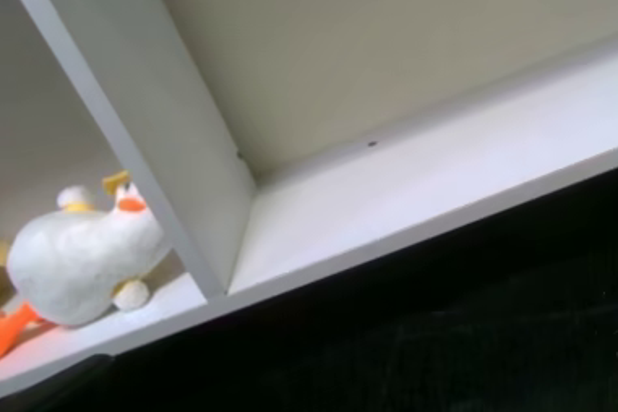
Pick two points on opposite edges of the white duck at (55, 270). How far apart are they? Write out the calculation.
True span ≈ 7.5 cm
Opposite edges: (36, 219), (76, 325)
Span in the image = √((76 − 36)² + (325 − 219)²) = 113 px
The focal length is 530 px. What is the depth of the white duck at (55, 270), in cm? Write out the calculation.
Depth = focal length × true span ÷ span in the image = 530 × 7.5 ÷ 113 = 35.2 cm
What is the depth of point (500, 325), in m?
0.346
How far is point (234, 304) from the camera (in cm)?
32.1
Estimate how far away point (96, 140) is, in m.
0.441
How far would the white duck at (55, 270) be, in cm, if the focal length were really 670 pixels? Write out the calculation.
Depth = focal length × true span ÷ span in the image = 670 × 7.5 ÷ 113 = 44.5 cm
